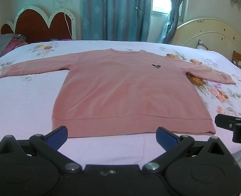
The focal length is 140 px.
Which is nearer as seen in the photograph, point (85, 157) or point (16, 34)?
point (85, 157)

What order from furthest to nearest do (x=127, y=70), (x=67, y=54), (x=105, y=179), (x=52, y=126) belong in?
(x=67, y=54)
(x=127, y=70)
(x=52, y=126)
(x=105, y=179)

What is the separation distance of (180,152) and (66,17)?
1.88 meters

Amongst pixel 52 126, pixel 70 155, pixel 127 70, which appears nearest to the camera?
pixel 70 155

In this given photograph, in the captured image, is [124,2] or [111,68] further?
[124,2]

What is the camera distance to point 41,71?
48.5 cm

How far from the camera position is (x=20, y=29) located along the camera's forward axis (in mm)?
1422

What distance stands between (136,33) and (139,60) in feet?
3.60

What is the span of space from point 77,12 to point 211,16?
1.88 m

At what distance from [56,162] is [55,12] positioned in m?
1.94

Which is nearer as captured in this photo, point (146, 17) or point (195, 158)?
point (195, 158)

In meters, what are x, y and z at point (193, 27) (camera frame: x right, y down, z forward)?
(1.016, -0.947, 1.472)

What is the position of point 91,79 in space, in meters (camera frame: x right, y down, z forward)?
(-0.101, -0.066, 0.462)

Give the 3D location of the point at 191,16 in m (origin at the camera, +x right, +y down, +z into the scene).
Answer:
(1.004, -1.103, 1.437)

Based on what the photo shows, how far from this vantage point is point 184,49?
0.87 metres

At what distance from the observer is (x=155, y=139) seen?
0.30m

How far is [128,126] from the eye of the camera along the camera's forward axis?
318 millimetres

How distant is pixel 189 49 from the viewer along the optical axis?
0.89m

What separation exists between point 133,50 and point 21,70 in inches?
24.03

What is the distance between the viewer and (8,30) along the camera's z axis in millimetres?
1391

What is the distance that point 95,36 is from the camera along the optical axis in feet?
5.16

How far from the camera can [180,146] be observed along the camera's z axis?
8.1cm

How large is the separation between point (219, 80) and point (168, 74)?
0.32 m
